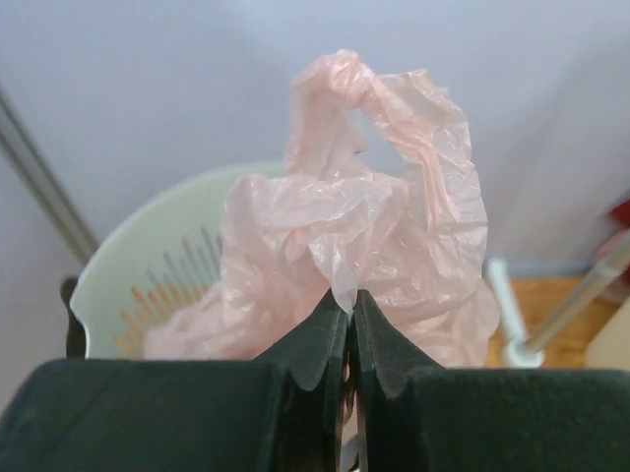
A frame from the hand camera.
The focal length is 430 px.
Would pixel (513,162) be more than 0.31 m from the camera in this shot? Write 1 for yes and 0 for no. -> 1
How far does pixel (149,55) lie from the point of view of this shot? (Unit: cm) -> About 48.1 cm.
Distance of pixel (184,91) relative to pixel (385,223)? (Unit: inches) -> About 17.3 in.
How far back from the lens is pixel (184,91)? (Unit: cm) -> About 51.3 cm.
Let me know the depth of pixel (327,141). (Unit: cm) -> About 16.9 cm.
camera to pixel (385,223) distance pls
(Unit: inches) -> About 5.8 in.
